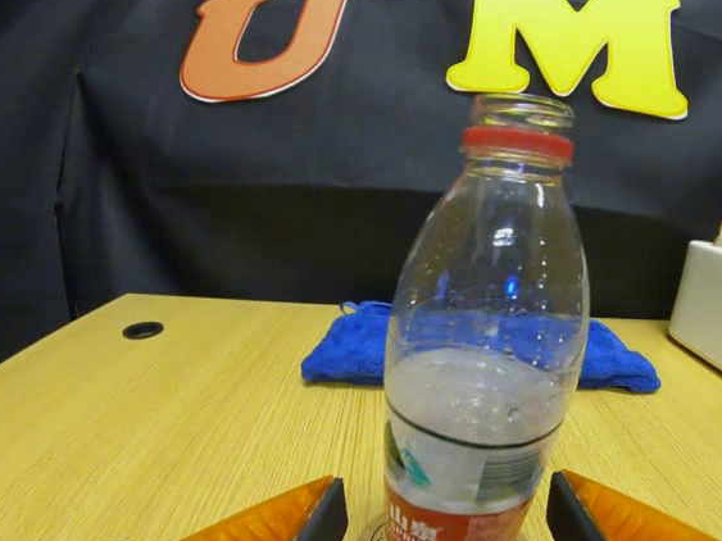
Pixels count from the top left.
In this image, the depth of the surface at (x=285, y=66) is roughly 493mm.
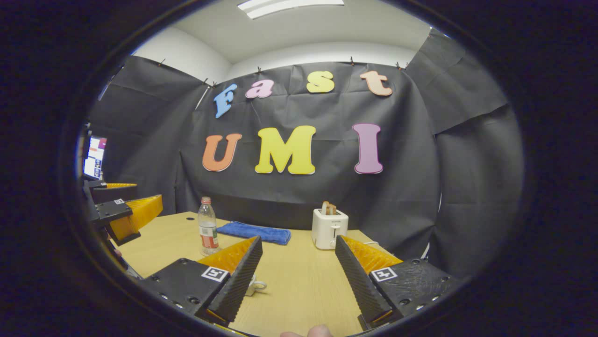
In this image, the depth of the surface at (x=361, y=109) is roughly 726mm.
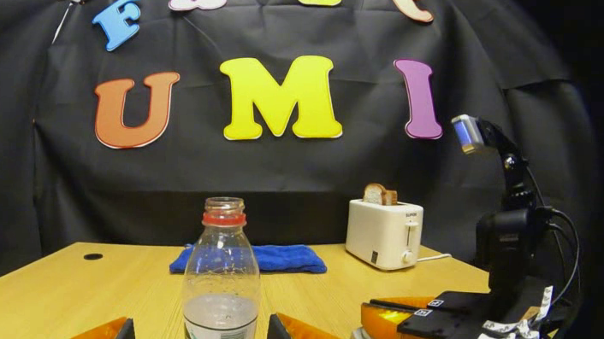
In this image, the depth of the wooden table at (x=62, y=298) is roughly 266mm.
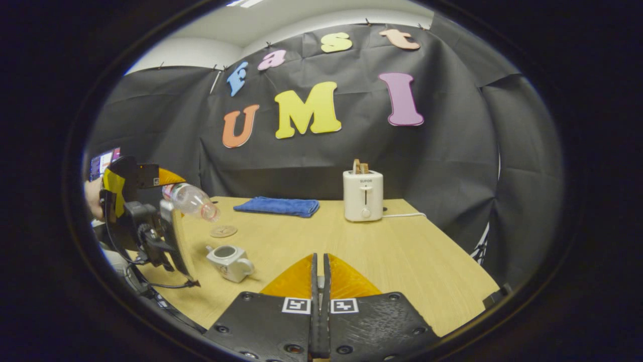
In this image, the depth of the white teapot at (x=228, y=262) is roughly 183mm.
